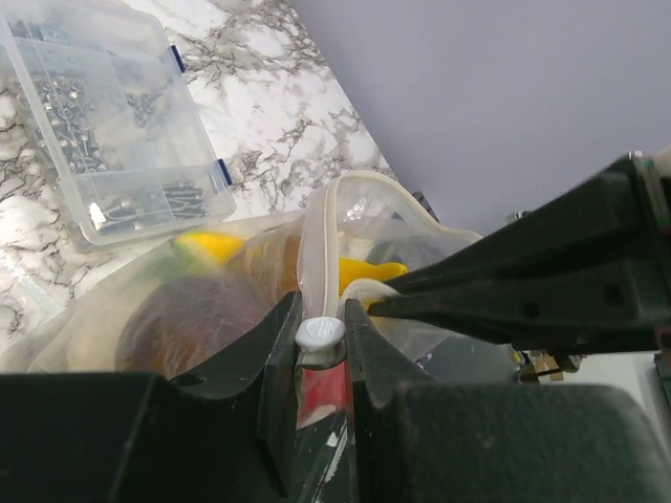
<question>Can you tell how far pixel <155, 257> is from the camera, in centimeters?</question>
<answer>33.7 cm.</answer>
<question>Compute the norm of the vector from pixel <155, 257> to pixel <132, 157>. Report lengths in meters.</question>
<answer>0.096 m.</answer>
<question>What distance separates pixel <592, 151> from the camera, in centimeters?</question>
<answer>66.7 cm.</answer>
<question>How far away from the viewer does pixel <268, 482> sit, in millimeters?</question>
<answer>78 mm.</answer>
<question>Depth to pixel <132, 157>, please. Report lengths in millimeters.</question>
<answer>360 mm.</answer>
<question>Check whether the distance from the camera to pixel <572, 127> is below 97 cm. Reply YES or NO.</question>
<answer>YES.</answer>
